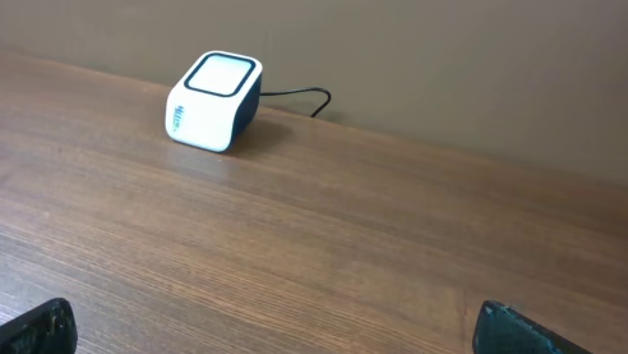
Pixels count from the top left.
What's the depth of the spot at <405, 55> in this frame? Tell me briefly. Relative to the camera, the spot at <405, 55> sits at a depth of 56.9 cm.
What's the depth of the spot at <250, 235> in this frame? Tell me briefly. Relative to the camera, the spot at <250, 235> sits at a depth of 37.6 cm.
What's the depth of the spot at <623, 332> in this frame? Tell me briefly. Relative to the camera, the spot at <623, 332> sits at a depth of 35.3 cm.
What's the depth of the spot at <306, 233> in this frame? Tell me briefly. Relative to the camera, the spot at <306, 233> sits at a depth of 39.3 cm.
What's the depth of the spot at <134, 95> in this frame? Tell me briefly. Relative to the camera, the spot at <134, 95> sits at a depth of 60.6 cm.
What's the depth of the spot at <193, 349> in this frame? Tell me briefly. Relative to the camera, the spot at <193, 349> sits at a depth of 26.9 cm.
